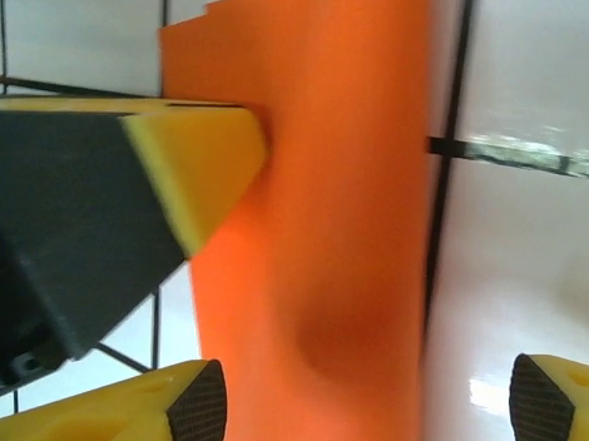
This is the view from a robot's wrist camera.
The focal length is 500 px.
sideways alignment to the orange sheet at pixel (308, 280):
Left: 1.3cm.
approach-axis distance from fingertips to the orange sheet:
2.2cm.
